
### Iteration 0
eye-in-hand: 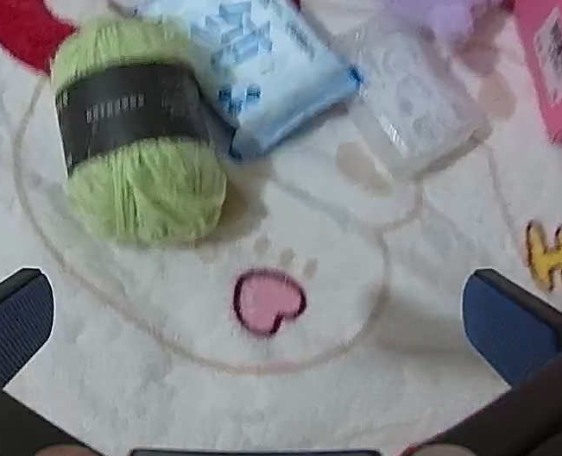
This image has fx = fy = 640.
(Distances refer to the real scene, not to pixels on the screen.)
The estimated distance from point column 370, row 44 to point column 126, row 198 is 17 cm.

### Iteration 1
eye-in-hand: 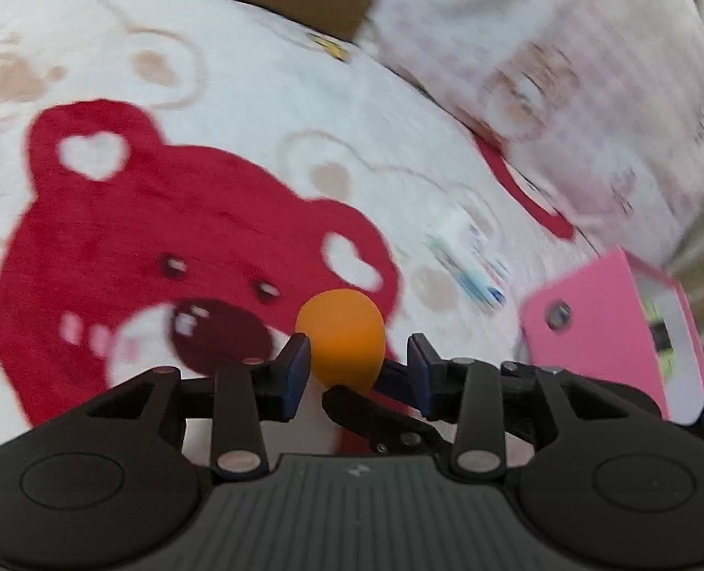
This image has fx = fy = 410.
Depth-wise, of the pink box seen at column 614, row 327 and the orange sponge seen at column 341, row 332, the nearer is the orange sponge.

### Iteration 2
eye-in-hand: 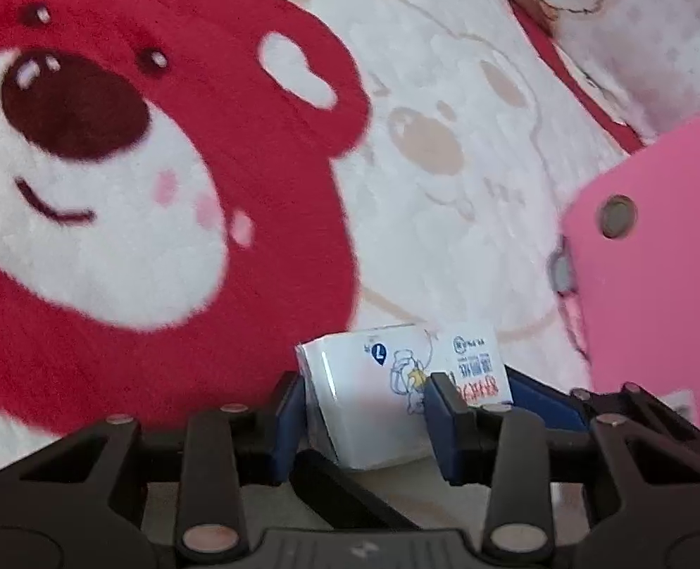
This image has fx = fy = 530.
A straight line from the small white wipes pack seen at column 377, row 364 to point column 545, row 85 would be 28 cm long.
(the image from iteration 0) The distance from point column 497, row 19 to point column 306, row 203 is 19 cm.
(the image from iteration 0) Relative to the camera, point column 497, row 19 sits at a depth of 40 cm.
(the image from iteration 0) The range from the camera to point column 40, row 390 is 31 cm.
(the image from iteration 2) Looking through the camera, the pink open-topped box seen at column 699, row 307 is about 21 cm away.
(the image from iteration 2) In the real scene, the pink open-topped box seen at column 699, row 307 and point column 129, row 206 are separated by 24 cm, point to point.
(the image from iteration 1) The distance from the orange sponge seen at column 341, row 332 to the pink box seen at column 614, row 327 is 23 cm.
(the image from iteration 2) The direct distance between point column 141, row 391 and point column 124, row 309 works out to 2 cm.
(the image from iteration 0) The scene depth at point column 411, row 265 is 35 cm.
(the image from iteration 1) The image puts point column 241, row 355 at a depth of 18 cm.
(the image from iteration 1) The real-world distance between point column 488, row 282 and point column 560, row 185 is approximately 25 cm.
